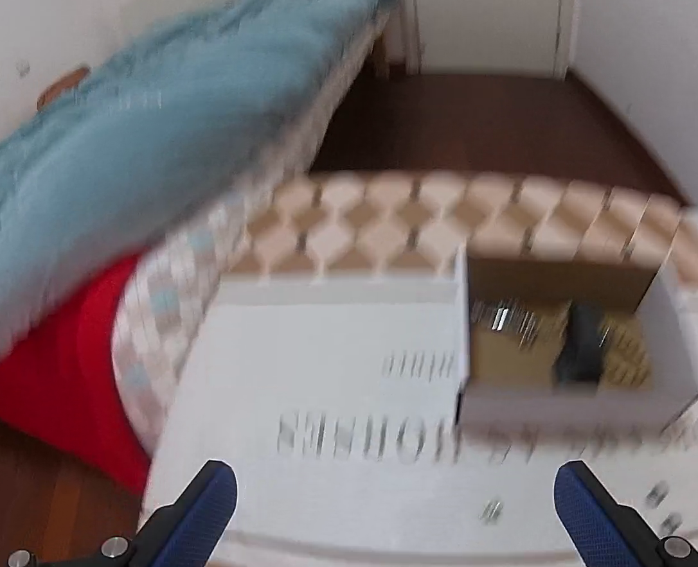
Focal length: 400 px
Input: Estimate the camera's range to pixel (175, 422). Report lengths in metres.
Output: 0.312
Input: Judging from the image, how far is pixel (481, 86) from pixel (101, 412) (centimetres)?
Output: 209.0
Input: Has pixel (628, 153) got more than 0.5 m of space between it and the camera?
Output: yes
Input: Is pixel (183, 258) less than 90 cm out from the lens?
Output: yes
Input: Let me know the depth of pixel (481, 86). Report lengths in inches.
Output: 71.1
